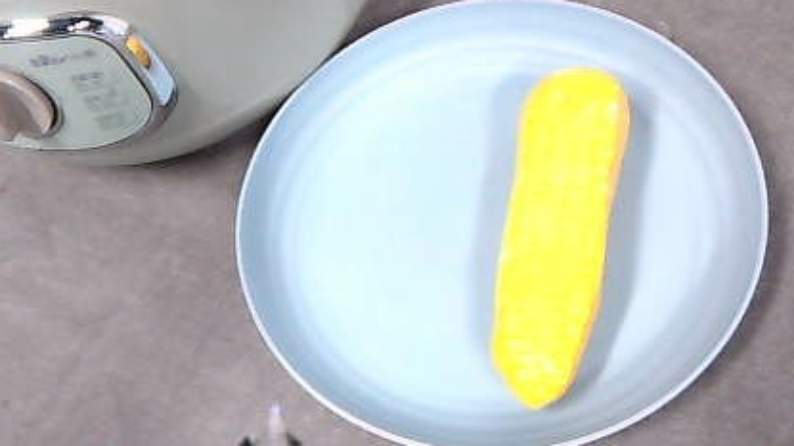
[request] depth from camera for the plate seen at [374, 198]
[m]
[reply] 0.374 metres
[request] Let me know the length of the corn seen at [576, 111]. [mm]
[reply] 130 millimetres
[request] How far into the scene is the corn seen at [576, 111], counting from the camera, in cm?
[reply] 32.4 centimetres
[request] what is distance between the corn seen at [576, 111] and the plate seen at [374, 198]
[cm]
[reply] 9.0 centimetres
